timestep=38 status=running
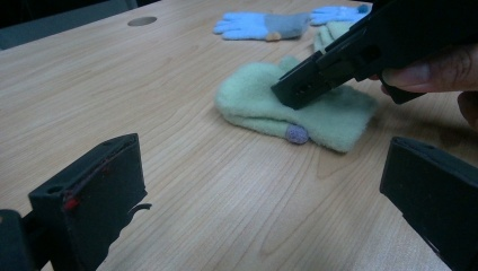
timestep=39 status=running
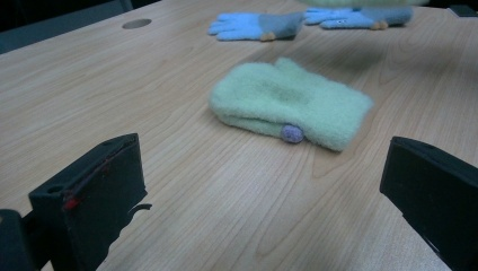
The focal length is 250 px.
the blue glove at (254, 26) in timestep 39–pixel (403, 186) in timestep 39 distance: 30 centimetres
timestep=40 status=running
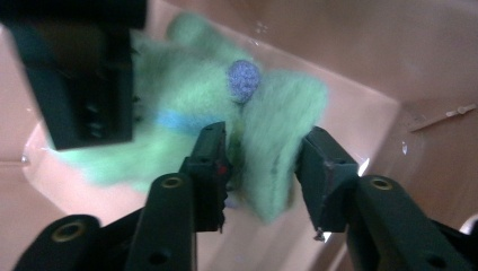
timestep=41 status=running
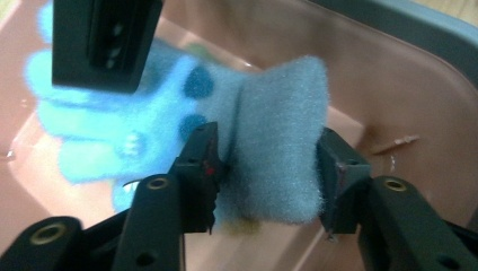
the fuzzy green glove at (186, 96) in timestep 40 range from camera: 12 centimetres
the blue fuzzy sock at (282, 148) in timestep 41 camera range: 9 centimetres
